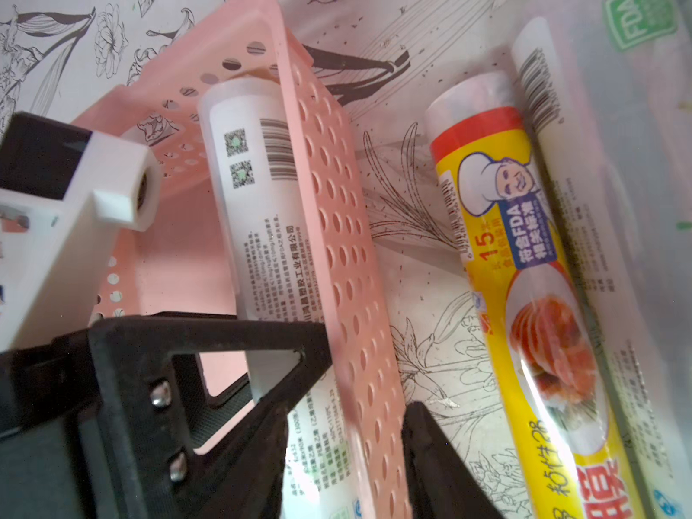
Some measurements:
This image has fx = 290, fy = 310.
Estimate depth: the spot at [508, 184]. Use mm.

roughly 117 millimetres

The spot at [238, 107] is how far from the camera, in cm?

roughly 12.4 centimetres

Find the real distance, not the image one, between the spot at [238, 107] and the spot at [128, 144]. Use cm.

roughly 4.4 centimetres

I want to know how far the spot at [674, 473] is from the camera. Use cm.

roughly 10.1 centimetres

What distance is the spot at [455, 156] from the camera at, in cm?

roughly 12.7 centimetres

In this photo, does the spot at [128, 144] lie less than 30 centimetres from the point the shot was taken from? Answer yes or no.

yes

